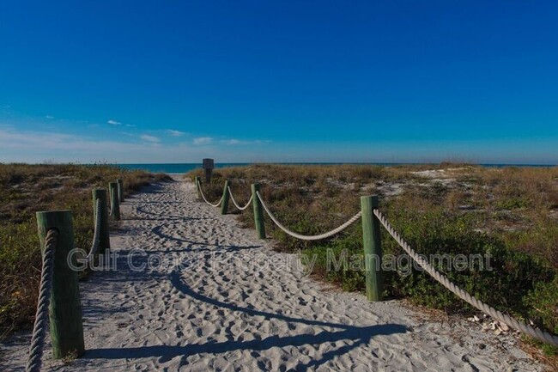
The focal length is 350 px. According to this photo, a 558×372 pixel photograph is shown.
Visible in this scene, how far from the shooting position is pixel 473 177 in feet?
50.9

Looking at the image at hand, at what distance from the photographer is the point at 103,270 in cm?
501

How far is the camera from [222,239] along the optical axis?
7051mm

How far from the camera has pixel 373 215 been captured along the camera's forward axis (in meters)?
3.64

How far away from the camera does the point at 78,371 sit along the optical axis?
253 cm

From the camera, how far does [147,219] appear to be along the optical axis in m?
9.36

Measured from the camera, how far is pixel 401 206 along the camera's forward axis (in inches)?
365

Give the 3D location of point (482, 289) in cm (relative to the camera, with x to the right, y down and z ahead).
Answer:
(196, 100, 336)

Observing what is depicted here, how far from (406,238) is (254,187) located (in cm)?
381

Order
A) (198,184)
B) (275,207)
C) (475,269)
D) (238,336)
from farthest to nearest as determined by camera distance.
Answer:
(198,184) > (275,207) > (475,269) > (238,336)

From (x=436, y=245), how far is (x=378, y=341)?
162cm

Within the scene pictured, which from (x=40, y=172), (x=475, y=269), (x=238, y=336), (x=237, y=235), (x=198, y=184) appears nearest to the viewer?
(x=238, y=336)

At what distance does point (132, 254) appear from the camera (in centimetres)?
593

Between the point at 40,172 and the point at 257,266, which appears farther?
the point at 40,172

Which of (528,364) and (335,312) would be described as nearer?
(528,364)

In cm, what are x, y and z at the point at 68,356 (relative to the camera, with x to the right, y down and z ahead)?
(-160, 129, 265)

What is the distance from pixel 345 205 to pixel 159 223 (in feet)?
15.9

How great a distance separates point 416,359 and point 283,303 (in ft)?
5.00

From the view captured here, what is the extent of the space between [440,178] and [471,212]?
25.3ft

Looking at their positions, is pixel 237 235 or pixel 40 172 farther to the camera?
pixel 40 172

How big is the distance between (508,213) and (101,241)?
30.4ft

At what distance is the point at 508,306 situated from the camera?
327 centimetres

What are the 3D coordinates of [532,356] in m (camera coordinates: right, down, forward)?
(1.90, 1.28, 2.62)
